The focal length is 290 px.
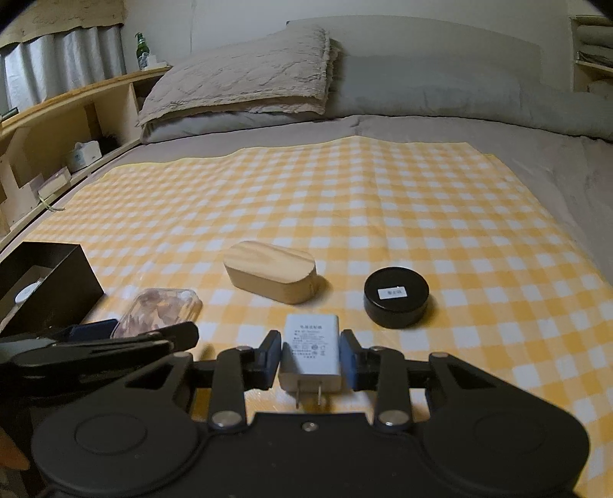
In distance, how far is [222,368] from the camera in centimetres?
8.0

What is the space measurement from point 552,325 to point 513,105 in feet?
3.02

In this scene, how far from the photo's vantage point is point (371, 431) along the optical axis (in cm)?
5.2

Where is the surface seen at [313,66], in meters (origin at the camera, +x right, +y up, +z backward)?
(0.003, 0.596, -0.700)

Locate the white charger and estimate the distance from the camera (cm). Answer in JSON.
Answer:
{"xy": [311, 351], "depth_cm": 13.6}

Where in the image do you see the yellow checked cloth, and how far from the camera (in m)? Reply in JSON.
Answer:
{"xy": [345, 199], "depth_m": 0.355}

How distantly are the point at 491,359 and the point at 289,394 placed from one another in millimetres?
135

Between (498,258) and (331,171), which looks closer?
(498,258)

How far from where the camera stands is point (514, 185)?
35.5cm

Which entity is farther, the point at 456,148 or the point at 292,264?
the point at 456,148

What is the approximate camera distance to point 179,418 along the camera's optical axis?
2.02 inches

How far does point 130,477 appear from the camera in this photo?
32mm

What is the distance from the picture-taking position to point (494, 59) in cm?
80.4

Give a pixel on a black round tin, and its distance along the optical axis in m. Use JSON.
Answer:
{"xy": [397, 295], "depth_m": 0.197}

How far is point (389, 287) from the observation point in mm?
204

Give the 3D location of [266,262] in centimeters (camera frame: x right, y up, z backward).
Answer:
(-3.8, 0.2, -23.1)

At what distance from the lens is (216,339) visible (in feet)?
0.67

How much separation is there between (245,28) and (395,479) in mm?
1406

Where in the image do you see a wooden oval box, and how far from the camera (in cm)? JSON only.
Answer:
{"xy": [270, 270], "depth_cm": 22.4}

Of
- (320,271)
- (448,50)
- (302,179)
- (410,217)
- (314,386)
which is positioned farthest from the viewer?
(448,50)

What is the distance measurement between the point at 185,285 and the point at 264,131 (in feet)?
2.21
